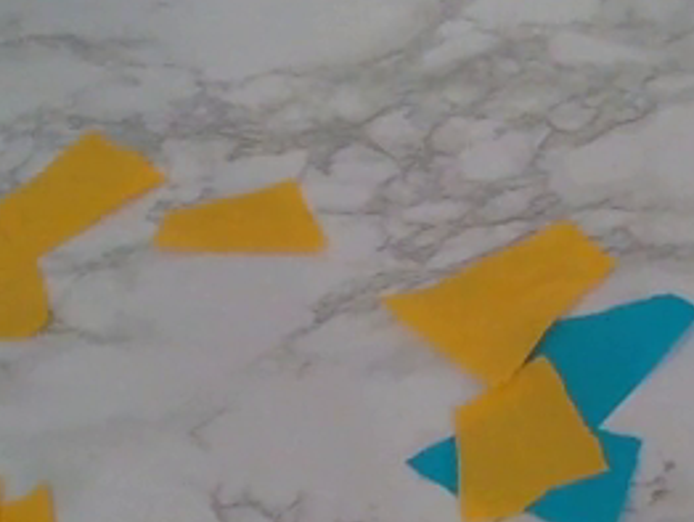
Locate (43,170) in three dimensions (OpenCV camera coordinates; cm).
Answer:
(-12.5, -3.6, 45.4)

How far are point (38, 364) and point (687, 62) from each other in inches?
11.12

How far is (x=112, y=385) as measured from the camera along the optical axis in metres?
0.375

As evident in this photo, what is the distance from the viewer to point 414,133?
43.1 cm

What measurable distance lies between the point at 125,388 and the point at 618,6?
0.870ft

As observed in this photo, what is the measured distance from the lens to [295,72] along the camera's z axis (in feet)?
1.535

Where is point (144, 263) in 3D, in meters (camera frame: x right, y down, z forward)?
(-0.077, 0.002, 0.410)

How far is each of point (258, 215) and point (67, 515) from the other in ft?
0.449

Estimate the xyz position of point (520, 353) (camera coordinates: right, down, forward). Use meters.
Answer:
(0.059, 0.032, 0.351)

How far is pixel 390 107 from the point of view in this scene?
17.47 inches

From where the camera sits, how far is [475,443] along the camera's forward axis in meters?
0.332

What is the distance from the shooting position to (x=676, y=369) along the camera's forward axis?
1.106 feet

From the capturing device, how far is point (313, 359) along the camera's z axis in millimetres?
367

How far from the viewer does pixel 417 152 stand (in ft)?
1.391

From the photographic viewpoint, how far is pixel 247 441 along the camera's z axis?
349mm

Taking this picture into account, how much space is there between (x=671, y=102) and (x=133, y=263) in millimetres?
221
